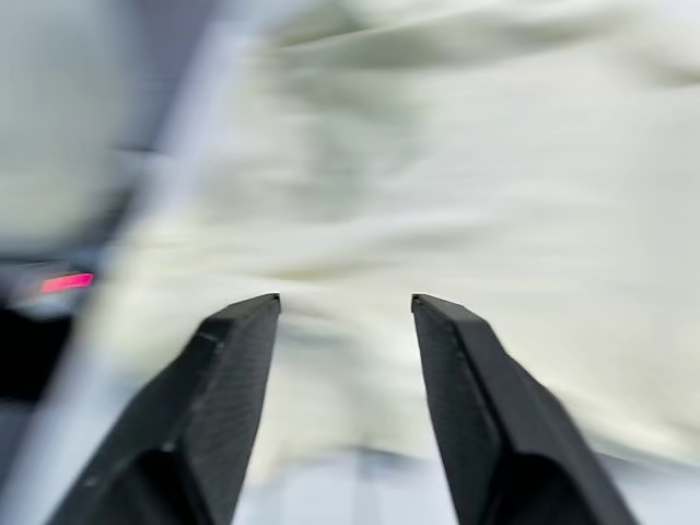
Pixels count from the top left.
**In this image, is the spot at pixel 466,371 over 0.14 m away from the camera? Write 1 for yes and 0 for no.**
0

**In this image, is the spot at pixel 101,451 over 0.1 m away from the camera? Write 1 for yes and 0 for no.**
0

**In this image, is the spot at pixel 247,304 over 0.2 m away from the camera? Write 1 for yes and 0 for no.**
0

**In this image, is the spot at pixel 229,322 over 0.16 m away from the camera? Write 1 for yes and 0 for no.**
0

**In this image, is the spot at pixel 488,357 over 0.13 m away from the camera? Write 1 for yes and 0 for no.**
0

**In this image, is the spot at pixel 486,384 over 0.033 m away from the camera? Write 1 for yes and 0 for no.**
1

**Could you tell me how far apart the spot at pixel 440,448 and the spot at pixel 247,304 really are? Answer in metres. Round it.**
Roughly 0.06 m.

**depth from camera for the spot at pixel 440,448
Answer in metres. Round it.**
About 0.08 m.

